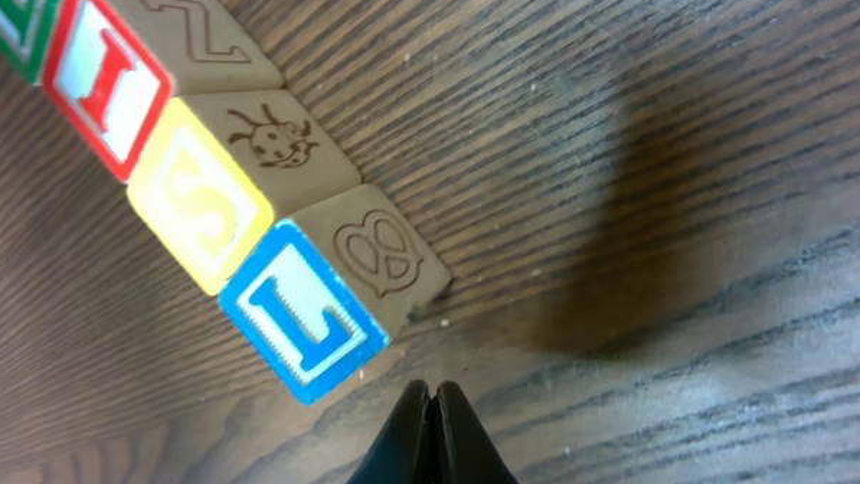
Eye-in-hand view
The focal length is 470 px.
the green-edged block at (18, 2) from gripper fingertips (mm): 117
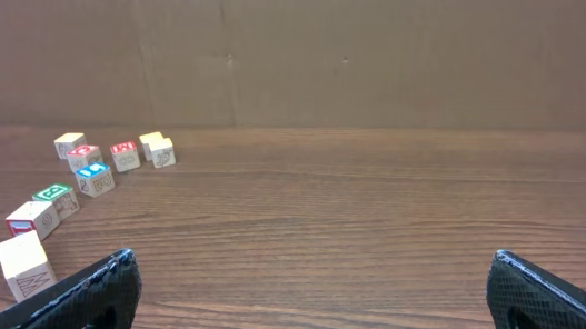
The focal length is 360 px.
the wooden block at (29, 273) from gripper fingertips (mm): 327
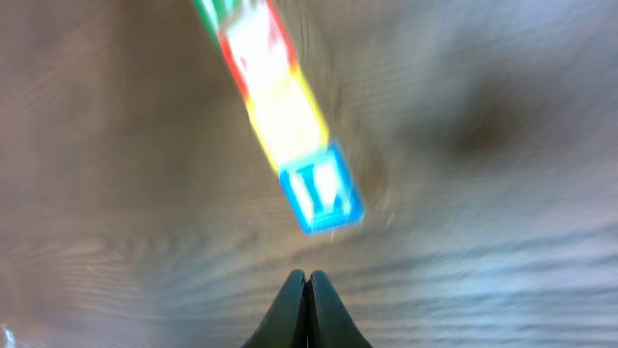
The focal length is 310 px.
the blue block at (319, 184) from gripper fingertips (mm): 41
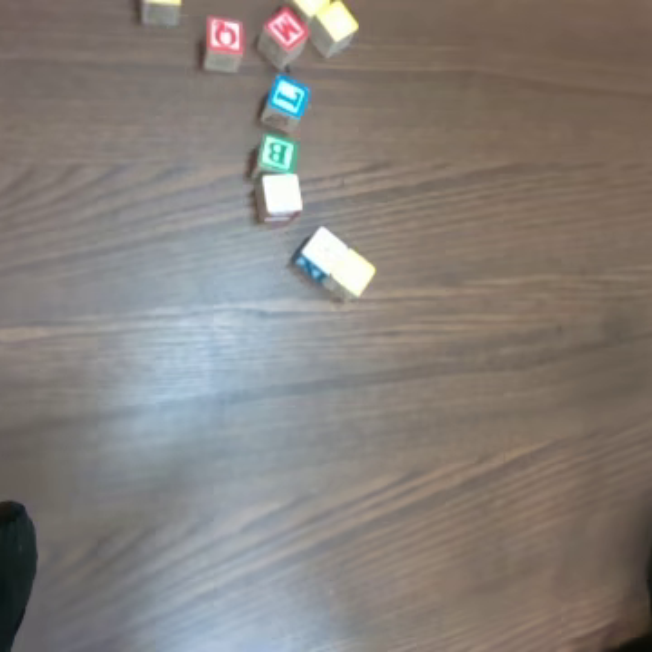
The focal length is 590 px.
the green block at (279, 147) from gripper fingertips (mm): 432
